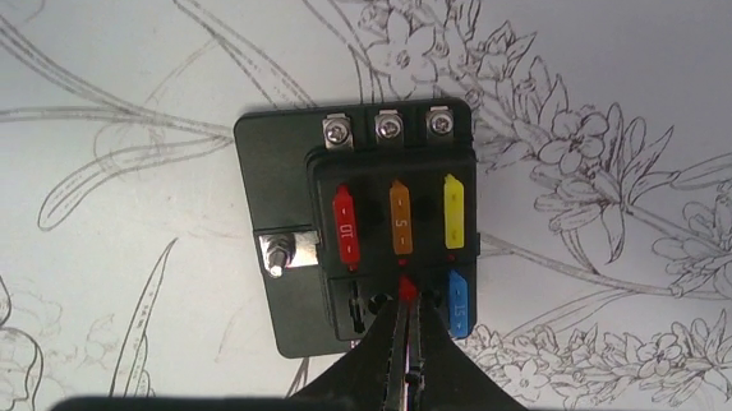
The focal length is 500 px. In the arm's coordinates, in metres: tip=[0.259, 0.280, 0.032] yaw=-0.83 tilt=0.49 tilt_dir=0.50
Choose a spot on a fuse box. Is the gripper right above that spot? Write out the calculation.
Fuse box: pixel (364, 230)
Where the gripper would land: (386, 270)
Gap right in the image ≈ -0.007 m
Gap up in the image ≈ 0.023 m
Image right, in the arm's axes = (cos(yaw), sin(yaw)) = (cos(-0.83), sin(-0.83)) = (0.675, -0.738)
Image up, in the arm's axes = (-sin(yaw), cos(yaw)) = (0.738, 0.675)
Move = gap right · image right + gap up · image up = -0.007 · (0.675, -0.738) + 0.023 · (0.738, 0.675) = (0.012, 0.021) m
New position = tip + move = (0.259, 0.280) + (0.012, 0.021) = (0.271, 0.301) m
Distance to move = √(0.012² + 0.021²) = 0.024 m
Lined up (within 0.02 m)? 0.024 ≥ 0.02, so no
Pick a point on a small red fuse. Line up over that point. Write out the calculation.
Small red fuse: pixel (409, 285)
Where the gripper would land: (386, 270)
Gap right in the image ≈ 0.005 m
Gap up in the image ≈ 0.006 m (measured in the arm's xy plane; from this camera angle, the point appears below the landing spot)
Image right, in the arm's axes = (cos(yaw), sin(yaw)) = (cos(-0.83), sin(-0.83)) = (0.675, -0.738)
Image up, in the arm's axes = (-sin(yaw), cos(yaw)) = (0.738, 0.675)
Move = gap right · image right + gap up · image up = 0.005 · (0.675, -0.738) + 0.006 · (0.738, 0.675) = (0.008, 0.000) m
New position = tip + move = (0.259, 0.280) + (0.008, 0.000) = (0.267, 0.280) m
Distance to move = √(0.008² + 0.000²) = 0.008 m
Lined up already (within 0.02 m)? 0.008 < 0.02, so yes
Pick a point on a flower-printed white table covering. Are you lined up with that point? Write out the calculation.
Flower-printed white table covering: pixel (639, 46)
Where the gripper would land: (386, 270)
Gap right in the image ≈ 0.080 m
Gap up in the image ≈ 0.072 m
Image right, in the arm's axes = (cos(yaw), sin(yaw)) = (cos(-0.83), sin(-0.83)) = (0.675, -0.738)
Image up, in the arm's axes = (-sin(yaw), cos(yaw)) = (0.738, 0.675)
Move = gap right · image right + gap up · image up = 0.080 · (0.675, -0.738) + 0.072 · (0.738, 0.675) = (0.107, -0.010) m
New position = tip + move = (0.259, 0.280) + (0.107, -0.010) = (0.366, 0.270) m
Distance to move = √(0.107² + (-0.010)²) = 0.107 m
Lined up (within 0.02 m)? 0.107 ≥ 0.02, so no
